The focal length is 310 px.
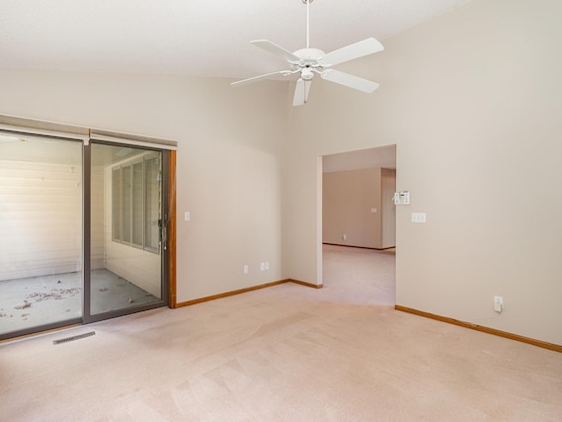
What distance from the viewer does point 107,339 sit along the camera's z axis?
117 inches

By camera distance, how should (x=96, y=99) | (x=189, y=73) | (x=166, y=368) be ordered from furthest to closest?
(x=189, y=73) → (x=96, y=99) → (x=166, y=368)

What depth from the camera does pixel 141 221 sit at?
4.00 metres

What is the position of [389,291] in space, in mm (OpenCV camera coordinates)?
(1705, 1262, 4892)

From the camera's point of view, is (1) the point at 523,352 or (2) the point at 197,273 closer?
(1) the point at 523,352

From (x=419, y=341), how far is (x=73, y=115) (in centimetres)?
419

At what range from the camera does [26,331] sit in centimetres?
294

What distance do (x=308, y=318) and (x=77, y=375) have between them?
231 centimetres

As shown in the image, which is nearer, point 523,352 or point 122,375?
point 122,375

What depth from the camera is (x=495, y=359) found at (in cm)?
273

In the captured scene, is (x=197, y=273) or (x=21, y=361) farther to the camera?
(x=197, y=273)

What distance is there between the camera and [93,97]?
3.23 metres

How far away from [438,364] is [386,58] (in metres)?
3.50

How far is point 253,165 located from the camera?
190 inches

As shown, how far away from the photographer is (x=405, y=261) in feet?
13.0

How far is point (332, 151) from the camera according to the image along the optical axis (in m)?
4.65

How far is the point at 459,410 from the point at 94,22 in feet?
12.3

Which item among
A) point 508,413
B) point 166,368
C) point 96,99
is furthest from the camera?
point 96,99

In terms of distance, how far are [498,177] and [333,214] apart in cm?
743

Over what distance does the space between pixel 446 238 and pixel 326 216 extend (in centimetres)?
719

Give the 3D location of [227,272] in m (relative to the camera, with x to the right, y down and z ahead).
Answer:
(-0.80, 0.91, 4.51)

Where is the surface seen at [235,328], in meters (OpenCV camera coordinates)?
(-0.50, 1.27, 3.29)

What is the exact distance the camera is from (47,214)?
3.16 meters
